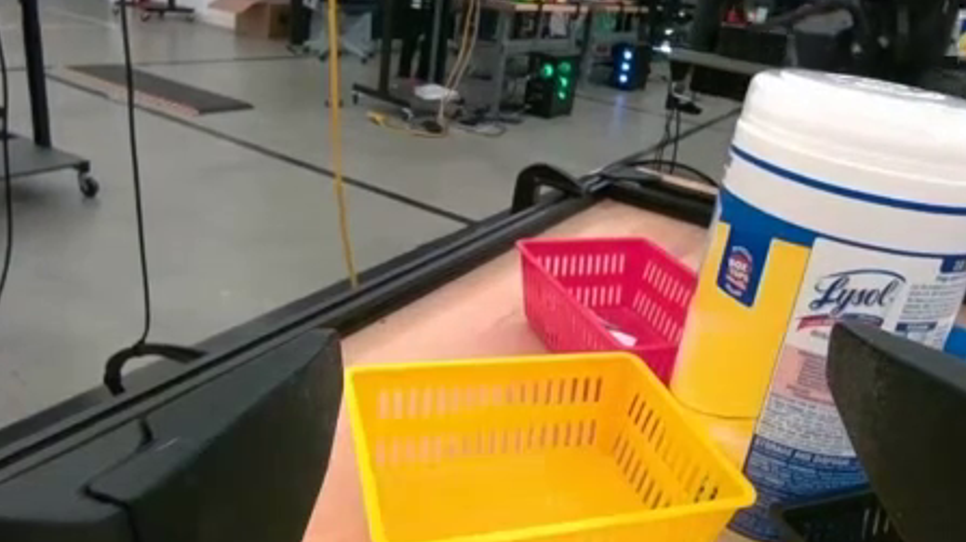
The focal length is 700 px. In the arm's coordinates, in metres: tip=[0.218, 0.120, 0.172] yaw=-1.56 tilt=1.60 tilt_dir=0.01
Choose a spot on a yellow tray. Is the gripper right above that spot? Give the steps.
Yellow tray: at (521, 448)
Where the gripper would land: below the image
Error right in the image ~ 0.014 m
Error up in the image ~ 0.200 m
Image right, in the arm's axes = (cos(yaw), sin(yaw)) = (cos(-1.56), sin(-1.56)) = (0.011, -1.000)
Image up, in the arm's axes = (-sin(yaw), cos(yaw)) = (1.000, 0.011)
Move = error right * image right + error up * image up = 0.014 * (0.011, -1.000) + 0.200 * (1.000, 0.011) = (0.200, -0.012) m
New position = tip + move = (0.218, 0.120) + (0.200, -0.012) = (0.418, 0.108) m
Length of the move = sqrt(0.200**2 + (-0.012)**2) = 0.200 m
Lined up (within 0.02 m)? 0.200 >= 0.02, so no
